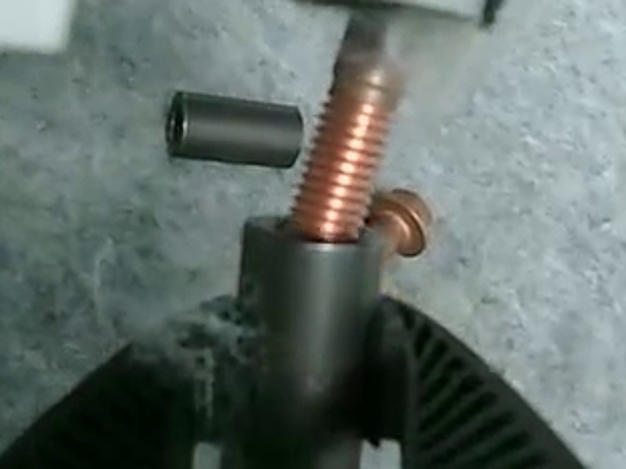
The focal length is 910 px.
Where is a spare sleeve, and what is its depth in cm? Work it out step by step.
Position in the image: (232, 127)
Endpoints: (230, 164), (238, 98)
Size in the image = √((238 − 230)² + (164 − 98)²) = 66 px
Physical size ≈ 1.7 cm
Depth = focal length × physical size ÷ size in the image = 910 × 1.7 ÷ 66 = 23.4 cm
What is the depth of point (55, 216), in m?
0.208
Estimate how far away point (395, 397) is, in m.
0.110
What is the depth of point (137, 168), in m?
0.225
